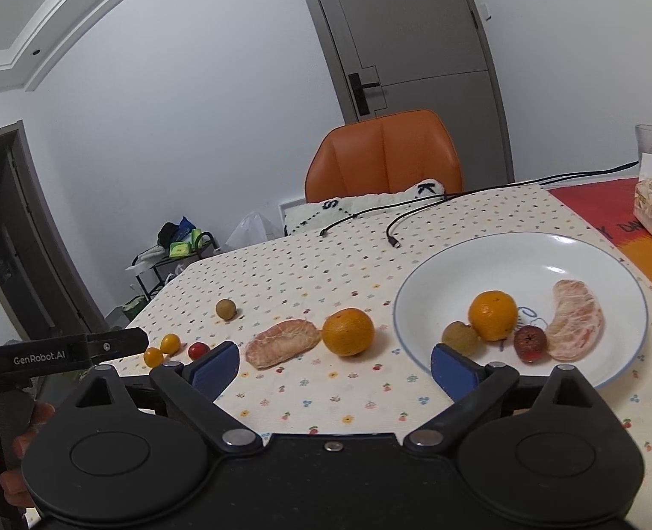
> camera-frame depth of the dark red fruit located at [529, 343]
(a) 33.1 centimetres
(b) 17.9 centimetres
(b)
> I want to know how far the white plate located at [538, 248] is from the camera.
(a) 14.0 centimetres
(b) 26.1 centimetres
(b)
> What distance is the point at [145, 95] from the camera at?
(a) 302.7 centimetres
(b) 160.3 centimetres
(b)
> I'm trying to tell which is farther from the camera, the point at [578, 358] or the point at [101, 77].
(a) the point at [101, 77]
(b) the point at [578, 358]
(a)
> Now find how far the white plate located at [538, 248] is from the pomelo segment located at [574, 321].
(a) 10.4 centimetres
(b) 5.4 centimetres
(a)
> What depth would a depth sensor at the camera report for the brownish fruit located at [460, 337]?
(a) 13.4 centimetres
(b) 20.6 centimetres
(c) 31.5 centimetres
(b)
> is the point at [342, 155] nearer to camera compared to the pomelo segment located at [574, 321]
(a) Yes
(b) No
(b)
